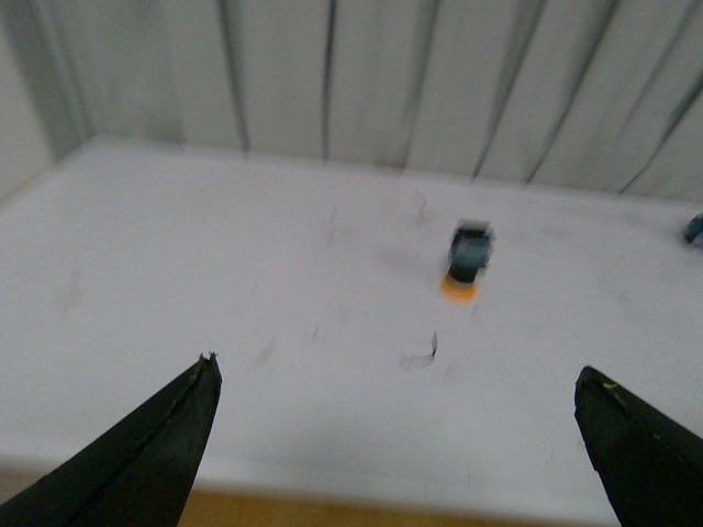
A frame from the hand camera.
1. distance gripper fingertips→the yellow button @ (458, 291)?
14.6 inches
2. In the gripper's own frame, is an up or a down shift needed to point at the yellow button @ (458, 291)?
down
